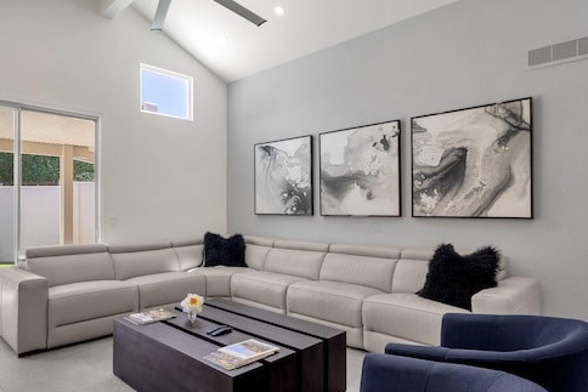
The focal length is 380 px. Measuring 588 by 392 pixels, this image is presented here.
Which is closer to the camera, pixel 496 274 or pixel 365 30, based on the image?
pixel 496 274

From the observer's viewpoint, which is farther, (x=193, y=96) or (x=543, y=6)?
(x=193, y=96)

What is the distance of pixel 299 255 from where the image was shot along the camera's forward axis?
185 inches

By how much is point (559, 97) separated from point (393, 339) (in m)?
2.43

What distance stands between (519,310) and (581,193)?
1.11m

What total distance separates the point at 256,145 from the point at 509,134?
3224 millimetres

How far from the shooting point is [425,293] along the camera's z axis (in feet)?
11.1

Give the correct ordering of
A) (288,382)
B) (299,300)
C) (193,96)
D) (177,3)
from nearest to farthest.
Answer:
(288,382) < (299,300) < (177,3) < (193,96)

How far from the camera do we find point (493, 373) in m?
1.36

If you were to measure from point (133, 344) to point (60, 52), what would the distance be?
3.60 metres

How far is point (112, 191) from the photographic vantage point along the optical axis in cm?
474

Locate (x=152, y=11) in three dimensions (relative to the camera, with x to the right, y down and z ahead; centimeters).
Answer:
(-188, -244, 497)

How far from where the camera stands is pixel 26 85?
13.3 ft

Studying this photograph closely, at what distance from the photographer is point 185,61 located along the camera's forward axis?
561 cm

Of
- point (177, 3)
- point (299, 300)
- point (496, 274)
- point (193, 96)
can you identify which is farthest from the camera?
point (193, 96)

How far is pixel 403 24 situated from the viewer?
4251 mm

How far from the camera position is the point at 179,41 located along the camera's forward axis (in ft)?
17.9

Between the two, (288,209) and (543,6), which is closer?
(543,6)

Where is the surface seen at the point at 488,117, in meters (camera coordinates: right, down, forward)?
(1.76, -0.72, 3.69)

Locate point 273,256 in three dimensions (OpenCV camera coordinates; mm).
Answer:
(-271, 782, 4917)

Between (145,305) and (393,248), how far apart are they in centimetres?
270

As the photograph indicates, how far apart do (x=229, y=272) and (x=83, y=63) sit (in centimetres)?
313

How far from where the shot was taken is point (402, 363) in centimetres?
157
